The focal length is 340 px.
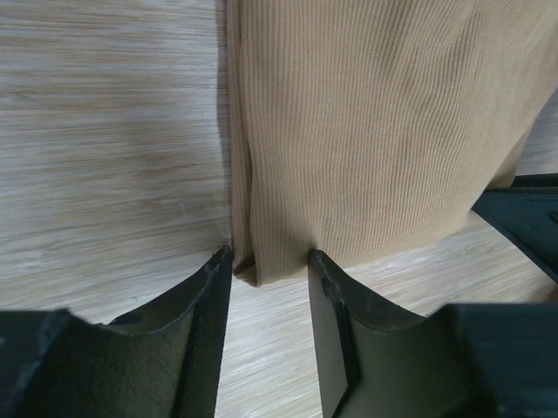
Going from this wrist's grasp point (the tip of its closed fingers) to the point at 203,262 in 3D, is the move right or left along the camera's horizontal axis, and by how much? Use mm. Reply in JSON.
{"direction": "left", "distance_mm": 30}

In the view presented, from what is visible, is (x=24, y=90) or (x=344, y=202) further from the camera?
(x=344, y=202)

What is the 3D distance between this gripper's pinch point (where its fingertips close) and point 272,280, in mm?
13

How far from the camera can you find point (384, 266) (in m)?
0.211

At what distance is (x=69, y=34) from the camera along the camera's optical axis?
9.3cm

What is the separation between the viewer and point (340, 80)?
0.403ft

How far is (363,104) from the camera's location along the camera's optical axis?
0.130 m

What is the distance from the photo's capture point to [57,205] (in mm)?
111

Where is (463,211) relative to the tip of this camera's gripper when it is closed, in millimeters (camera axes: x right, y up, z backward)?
(99, 18, -27)

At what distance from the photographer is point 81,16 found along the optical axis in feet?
0.304

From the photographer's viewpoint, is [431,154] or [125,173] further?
[431,154]

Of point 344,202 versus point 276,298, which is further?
point 276,298

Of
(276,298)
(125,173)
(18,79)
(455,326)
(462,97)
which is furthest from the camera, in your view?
(276,298)

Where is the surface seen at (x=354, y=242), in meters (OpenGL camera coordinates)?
(0.034, -0.014, -0.156)

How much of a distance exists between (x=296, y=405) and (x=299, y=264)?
0.144 metres

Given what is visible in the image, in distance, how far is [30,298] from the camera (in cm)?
12.1

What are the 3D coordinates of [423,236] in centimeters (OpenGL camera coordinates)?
(7.3, -1.3, -17.3)

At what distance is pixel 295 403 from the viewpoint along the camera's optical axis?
23.9cm

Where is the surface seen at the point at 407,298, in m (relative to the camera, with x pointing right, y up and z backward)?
(0.091, -0.062, -0.243)

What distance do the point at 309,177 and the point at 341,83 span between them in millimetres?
37

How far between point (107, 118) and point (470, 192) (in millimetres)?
162

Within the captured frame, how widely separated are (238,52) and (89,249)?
0.284 feet

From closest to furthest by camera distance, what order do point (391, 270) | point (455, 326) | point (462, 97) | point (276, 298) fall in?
point (455, 326), point (462, 97), point (276, 298), point (391, 270)

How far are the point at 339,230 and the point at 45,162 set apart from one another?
0.111 m

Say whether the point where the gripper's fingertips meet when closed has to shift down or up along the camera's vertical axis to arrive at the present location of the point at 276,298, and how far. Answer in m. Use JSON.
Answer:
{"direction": "down", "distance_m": 0.028}

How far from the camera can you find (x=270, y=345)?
196 millimetres

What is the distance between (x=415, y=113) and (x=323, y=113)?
1.60 inches
